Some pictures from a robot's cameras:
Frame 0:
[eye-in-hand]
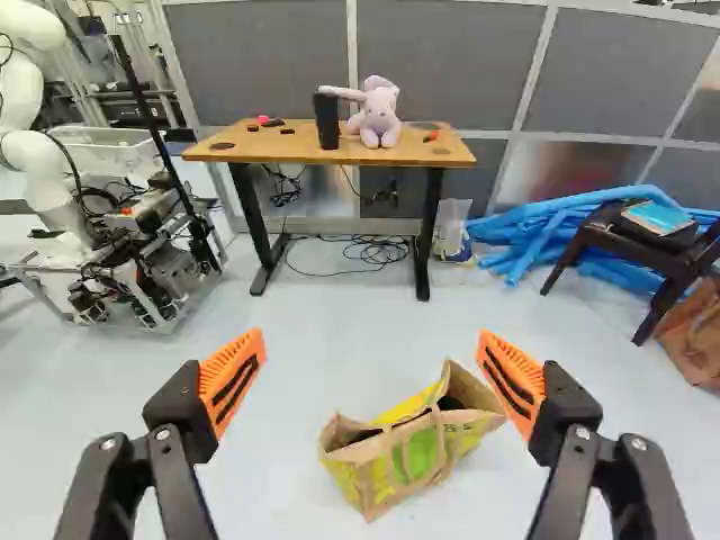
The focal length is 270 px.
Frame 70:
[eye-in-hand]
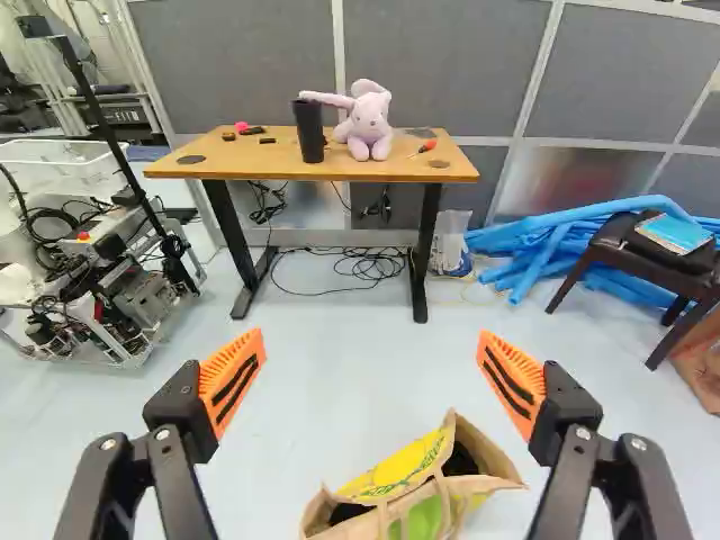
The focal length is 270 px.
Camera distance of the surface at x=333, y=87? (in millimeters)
1135 mm.

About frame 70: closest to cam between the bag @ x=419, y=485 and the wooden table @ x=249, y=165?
The bag.

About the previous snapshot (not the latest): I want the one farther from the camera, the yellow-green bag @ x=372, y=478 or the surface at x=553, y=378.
The yellow-green bag @ x=372, y=478.

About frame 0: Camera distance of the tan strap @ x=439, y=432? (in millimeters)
687 mm.

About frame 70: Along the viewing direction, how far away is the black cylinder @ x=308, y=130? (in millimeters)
772 mm.

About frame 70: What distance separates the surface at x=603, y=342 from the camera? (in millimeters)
1196 mm.

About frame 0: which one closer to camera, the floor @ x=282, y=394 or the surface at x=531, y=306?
The floor @ x=282, y=394.

